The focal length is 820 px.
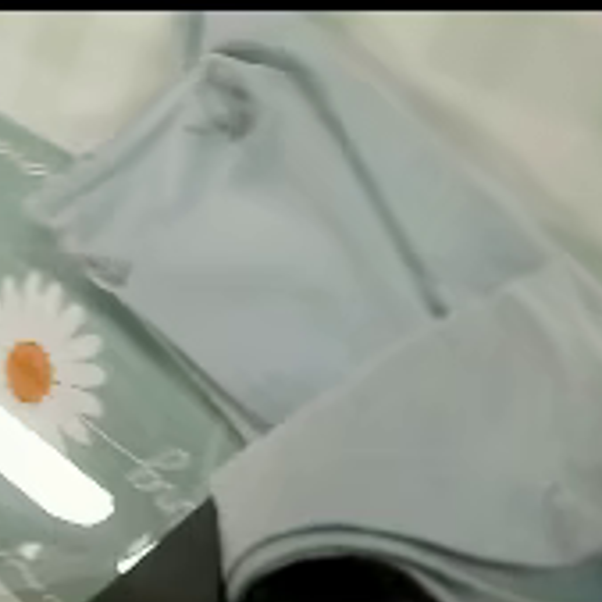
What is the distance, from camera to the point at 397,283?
0.387m

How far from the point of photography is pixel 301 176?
0.411 meters

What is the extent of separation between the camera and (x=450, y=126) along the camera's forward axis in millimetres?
376

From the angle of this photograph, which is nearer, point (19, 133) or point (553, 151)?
point (553, 151)

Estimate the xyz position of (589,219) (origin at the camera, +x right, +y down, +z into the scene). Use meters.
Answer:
(0.118, -0.033, 0.351)

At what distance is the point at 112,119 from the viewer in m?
0.466

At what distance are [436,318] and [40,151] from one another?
0.877 feet

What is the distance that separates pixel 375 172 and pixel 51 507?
0.290 metres

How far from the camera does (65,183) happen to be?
479 millimetres

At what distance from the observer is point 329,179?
40.3 centimetres

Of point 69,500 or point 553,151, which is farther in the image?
point 69,500

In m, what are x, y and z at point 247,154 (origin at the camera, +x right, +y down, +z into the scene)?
(-0.028, -0.075, 0.424)

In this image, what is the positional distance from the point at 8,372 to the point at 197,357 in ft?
0.498

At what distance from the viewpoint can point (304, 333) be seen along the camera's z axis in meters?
0.410

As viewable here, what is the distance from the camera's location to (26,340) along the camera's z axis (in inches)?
19.78

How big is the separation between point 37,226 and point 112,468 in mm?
156

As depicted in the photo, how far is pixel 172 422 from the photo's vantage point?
0.451 metres

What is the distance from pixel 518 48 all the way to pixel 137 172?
0.681 feet

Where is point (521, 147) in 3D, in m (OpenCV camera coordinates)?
(0.093, -0.065, 0.362)

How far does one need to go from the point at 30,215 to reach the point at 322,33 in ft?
0.701

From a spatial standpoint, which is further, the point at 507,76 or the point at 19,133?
the point at 19,133
